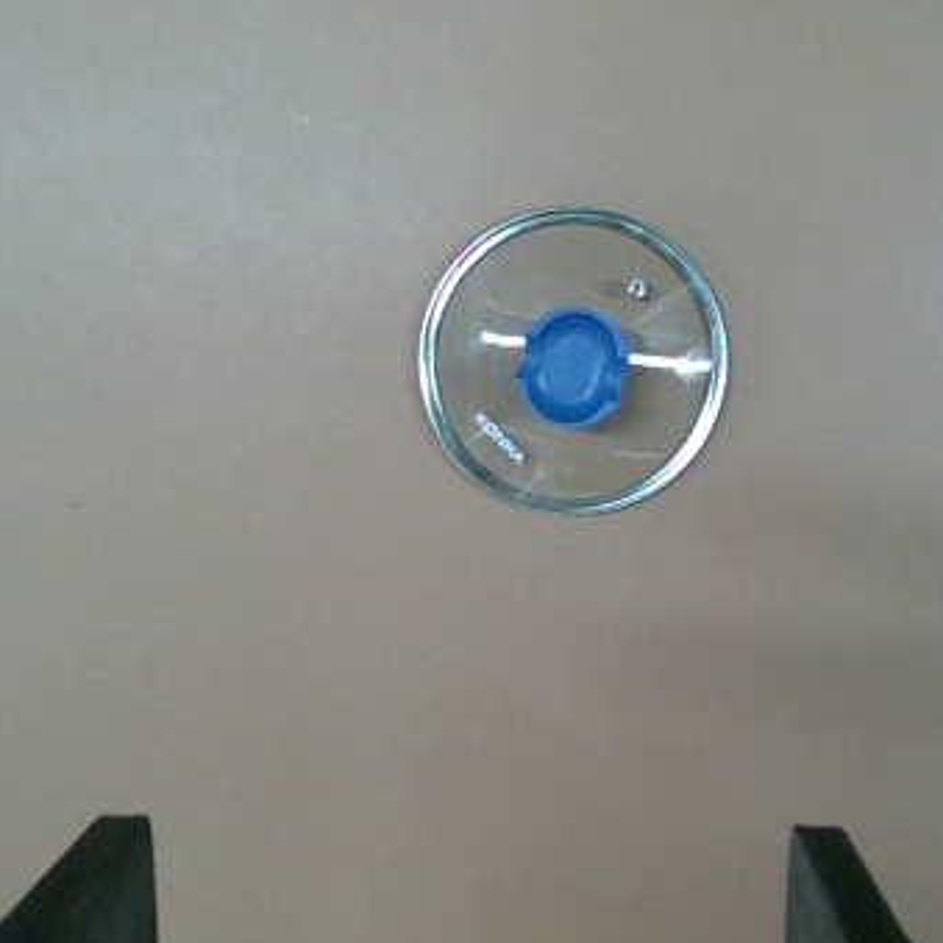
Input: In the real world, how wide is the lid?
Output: around 17.2 cm
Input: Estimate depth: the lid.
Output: around 55.5 cm
